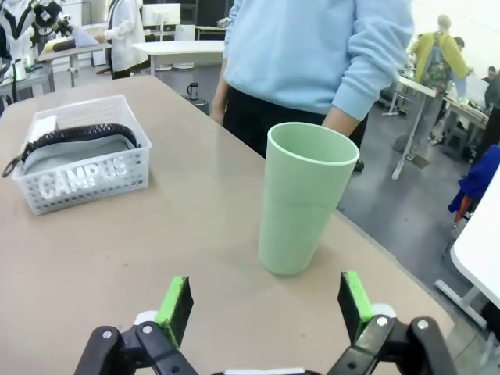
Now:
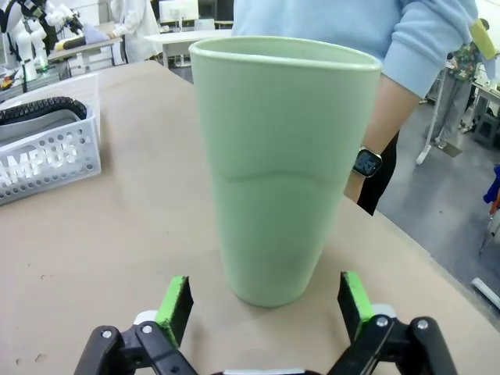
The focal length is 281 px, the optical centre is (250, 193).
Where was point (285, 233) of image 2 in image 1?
[304, 230]
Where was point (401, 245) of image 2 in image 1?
[364, 241]
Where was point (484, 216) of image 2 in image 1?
[448, 224]
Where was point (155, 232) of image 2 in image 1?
[205, 231]
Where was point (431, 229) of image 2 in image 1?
[397, 234]
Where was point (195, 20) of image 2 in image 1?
[176, 25]
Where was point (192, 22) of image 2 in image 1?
[173, 26]
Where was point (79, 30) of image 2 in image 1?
[68, 33]
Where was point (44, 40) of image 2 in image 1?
[31, 38]
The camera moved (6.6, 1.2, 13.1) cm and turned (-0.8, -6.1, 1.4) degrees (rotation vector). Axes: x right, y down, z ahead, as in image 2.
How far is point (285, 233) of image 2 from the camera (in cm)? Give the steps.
Match in image 1: (304, 230)
Lens distortion: small
Without the rotation = (304, 230) rotated by (0.8, 6.1, -1.4) degrees = (337, 225)
Disparity in x = 337 - 285 = 52 px
Pixels from centre = 337 - 250 = 87 px
Depth = (focal length * move right - pixels from centre * move ahead) / disparity = (281 * 6.6 - 87 * 13.1) / 52 = (1854.6 - 1139.7) / 52 = 714.9 / 52 = 13.7 cm
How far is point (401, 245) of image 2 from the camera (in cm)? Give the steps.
Match in image 1: (364, 241)
Lens distortion: too large to triangulate
Estimated depth ~ 23.0 cm
